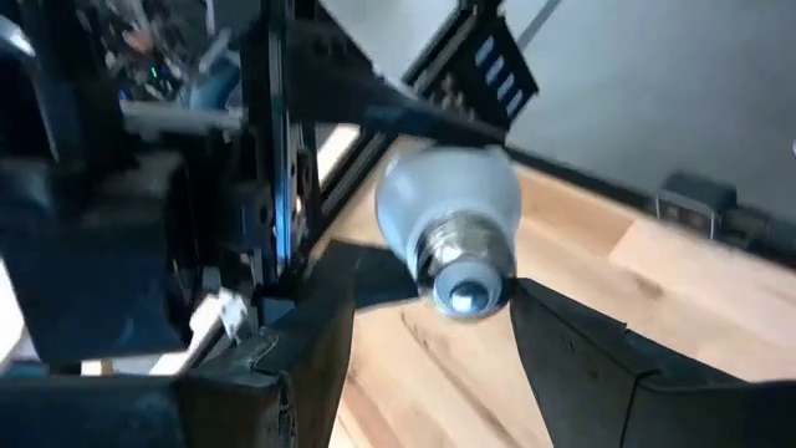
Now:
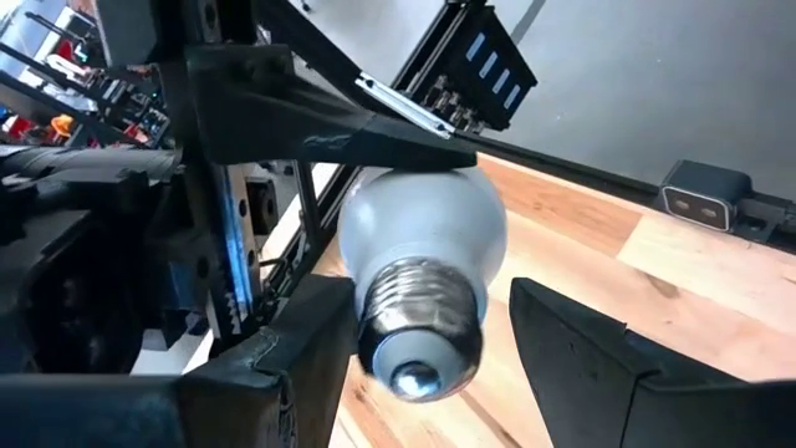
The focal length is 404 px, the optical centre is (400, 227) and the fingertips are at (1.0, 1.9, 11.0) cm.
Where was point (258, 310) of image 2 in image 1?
[293, 264]
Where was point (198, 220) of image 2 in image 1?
[259, 175]
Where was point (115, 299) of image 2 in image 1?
[184, 233]
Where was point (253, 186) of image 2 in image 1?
[298, 154]
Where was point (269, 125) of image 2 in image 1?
[340, 94]
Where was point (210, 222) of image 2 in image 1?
[268, 177]
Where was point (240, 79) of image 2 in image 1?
[320, 53]
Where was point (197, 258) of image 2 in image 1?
[261, 205]
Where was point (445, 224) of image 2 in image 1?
[478, 189]
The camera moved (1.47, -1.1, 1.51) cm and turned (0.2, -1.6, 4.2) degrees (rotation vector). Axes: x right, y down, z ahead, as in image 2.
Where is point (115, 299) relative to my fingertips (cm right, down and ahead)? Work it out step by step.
Same point in image 1: (184, 233)
Lens distortion: small
With the camera's turn undone = (184, 233) rotated by (-0.2, 1.6, -4.2) degrees = (199, 249)
Disparity in x = 199 - 115 = 84 px
Pixels from centre = 199 - 400 = -201 px
Depth = (focal length × move right - pixels from centre × move ahead) / disparity = (404 × 1.47 - (-201) × 1.51) / 84 = (593.88 - (-303.51)) / 84 = 897.39 / 84 = 10.7 cm
Right of the camera ≈ -7.7 cm
Down from the camera ≈ 1.9 cm
Offset = (right, down, depth) - fingertips = (-7.7, 1.9, 10.7) - (1.0, 1.9, 11.0) = (-8.7, 0.0, -0.3) cm
If I closed now, would that point be between the fingertips? no
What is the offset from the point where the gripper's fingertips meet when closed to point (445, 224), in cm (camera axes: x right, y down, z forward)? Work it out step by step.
Same point in image 1: (478, 189)
Lens distortion: small
With the camera's turn undone = (478, 189) rotated by (-0.2, 1.6, -4.2) degrees = (487, 184)
Disparity in x = 487 - 445 = 42 px
Pixels from centre = 487 - 400 = 87 px
Depth = (focal length × move right - pixels from centre × move ahead) / disparity = (404 × 1.47 - 87 × 1.51) / 42 = (593.88 - 131.37) / 42 = 462.51 / 42 = 11.0 cm
Right of the camera = (x - centre x) × depth / focal length = (445 - 400) × 11.0 / 404 = 1.2 cm
Down from the camera = (y - centre y) × depth / focal length = (224 - 227) × 11.0 / 404 = -0.1 cm
Offset = (right, down, depth) - fingertips = (1.2, -0.1, 11.0) - (1.0, 1.9, 11.0) = (0.2, -2.0, 0.0) cm
If I closed now, would that point be between the fingertips? no
